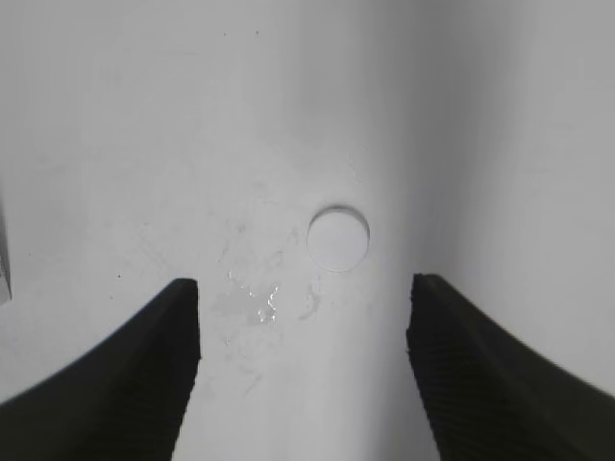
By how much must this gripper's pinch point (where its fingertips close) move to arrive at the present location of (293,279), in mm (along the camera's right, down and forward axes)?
(-10, 18, 188)

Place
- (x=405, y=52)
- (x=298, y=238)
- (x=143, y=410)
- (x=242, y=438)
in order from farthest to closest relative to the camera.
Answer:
(x=242, y=438) → (x=298, y=238) → (x=405, y=52) → (x=143, y=410)

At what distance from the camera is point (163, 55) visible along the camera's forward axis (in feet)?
0.95

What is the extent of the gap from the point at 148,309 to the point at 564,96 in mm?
260

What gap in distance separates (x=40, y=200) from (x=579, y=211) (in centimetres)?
34.0

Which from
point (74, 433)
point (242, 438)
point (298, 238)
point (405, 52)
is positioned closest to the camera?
point (74, 433)

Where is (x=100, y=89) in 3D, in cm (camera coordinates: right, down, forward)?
(-13.1, -7.7, 29.8)

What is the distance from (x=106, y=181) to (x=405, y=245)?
0.650ft

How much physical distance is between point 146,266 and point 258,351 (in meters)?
0.10

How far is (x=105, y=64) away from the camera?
29.4cm

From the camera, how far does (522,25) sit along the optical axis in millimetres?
264

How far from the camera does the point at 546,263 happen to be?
0.947 feet

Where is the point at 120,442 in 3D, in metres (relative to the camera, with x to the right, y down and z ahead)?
(-0.029, 0.035, 0.073)

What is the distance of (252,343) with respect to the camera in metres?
0.32

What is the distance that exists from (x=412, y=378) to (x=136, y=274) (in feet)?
0.65

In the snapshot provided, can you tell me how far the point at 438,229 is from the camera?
0.958ft

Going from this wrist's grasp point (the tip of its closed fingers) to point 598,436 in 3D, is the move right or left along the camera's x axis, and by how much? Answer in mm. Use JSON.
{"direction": "right", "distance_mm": 37}

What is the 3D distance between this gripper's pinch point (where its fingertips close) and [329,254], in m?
0.18

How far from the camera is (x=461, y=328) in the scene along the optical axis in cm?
9.1

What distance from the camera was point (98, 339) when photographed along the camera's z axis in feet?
1.09

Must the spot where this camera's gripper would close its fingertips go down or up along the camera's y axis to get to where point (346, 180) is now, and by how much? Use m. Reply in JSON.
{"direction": "up", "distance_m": 0.046}

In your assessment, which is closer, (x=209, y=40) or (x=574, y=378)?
(x=574, y=378)

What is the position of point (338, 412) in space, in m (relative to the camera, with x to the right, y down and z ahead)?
(0.020, 0.137, 0.324)

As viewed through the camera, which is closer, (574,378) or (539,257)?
(574,378)

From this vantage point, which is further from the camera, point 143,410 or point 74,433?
point 143,410

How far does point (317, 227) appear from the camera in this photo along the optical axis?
29.5 cm

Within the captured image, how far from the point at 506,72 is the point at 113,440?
0.27 metres
